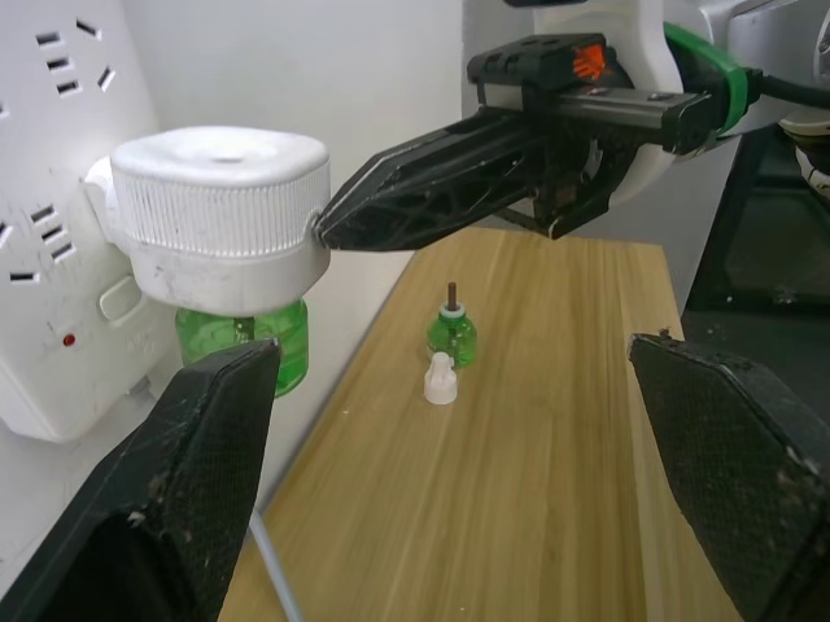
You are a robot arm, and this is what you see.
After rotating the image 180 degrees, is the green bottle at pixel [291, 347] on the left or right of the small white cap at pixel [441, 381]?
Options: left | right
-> right
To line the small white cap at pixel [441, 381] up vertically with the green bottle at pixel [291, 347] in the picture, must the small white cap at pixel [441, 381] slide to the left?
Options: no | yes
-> yes
